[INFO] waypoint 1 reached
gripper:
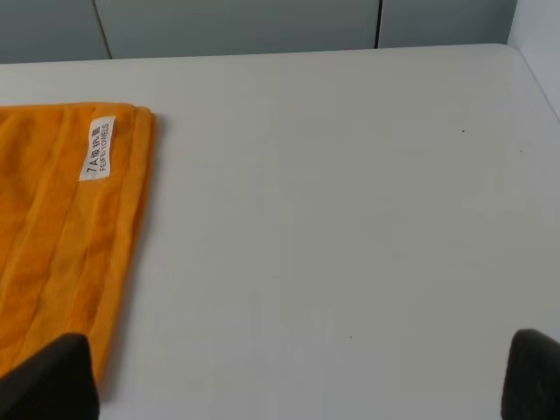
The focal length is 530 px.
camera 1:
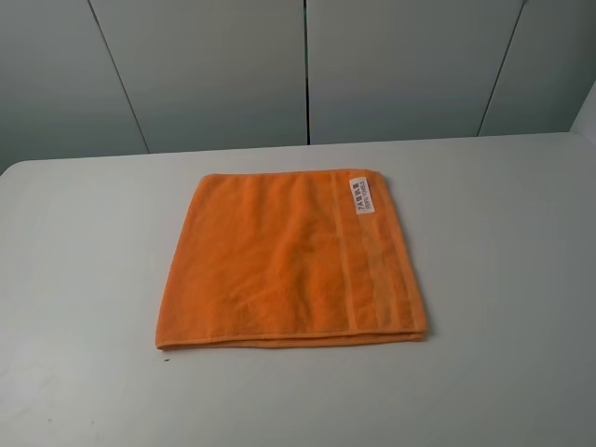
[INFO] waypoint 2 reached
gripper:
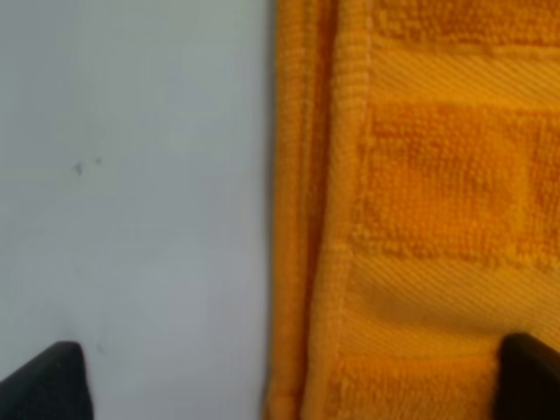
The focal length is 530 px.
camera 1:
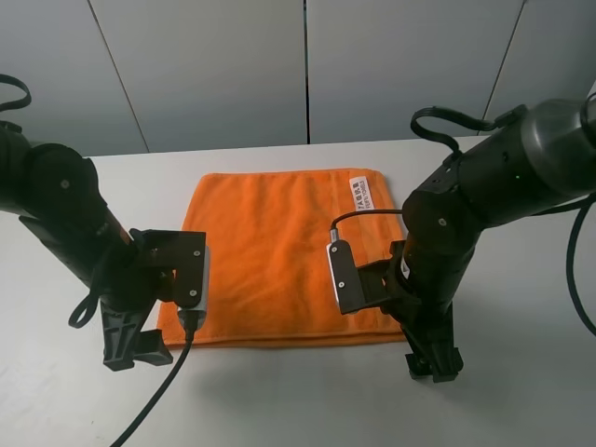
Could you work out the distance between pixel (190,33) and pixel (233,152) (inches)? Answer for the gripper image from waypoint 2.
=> 0.9 inches
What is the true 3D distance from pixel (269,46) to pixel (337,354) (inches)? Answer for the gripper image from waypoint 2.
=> 2.4 inches
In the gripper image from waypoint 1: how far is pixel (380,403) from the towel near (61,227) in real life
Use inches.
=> 11.4 inches
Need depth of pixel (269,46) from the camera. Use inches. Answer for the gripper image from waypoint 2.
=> 3.7 inches
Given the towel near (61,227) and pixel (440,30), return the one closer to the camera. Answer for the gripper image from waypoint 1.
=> the towel near (61,227)
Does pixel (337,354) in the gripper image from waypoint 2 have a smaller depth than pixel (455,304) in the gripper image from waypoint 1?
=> yes
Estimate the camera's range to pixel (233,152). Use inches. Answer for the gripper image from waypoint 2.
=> 4.1 inches
